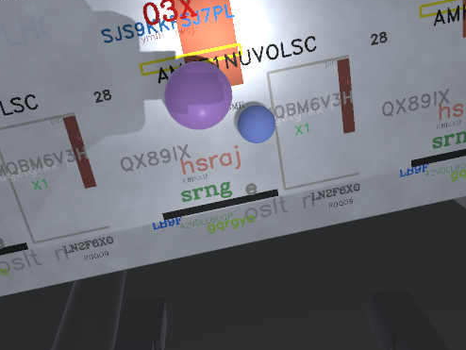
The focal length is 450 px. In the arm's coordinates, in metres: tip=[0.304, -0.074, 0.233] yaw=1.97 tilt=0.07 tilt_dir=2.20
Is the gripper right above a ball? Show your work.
Ball: pixel (198, 95)
Where the gripper would land: (204, 106)
Offset right in the picture ≈ -0.005 m
Offset up in the picture ≈ 0.010 m
Picture right, in the arm's axes = (cos(yaw), sin(yaw)) = (cos(1.97), sin(1.97)) = (-0.389, 0.921)
Picture up, in the arm's axes = (-sin(yaw), cos(yaw)) = (-0.921, -0.389)
Move = offset right × picture right + offset up × picture up = -0.005 × (-0.389, 0.921) + 0.010 × (-0.921, -0.389) = (-0.007, -0.008) m
Goal = tip + move = (0.304, -0.074) + (-0.007, -0.008) = (0.297, -0.082) m
Distance to move = √((-0.007)² + (-0.008)²) = 0.011 m
Lined up (within 0.02 m)? 0.011 < 0.02, so yes
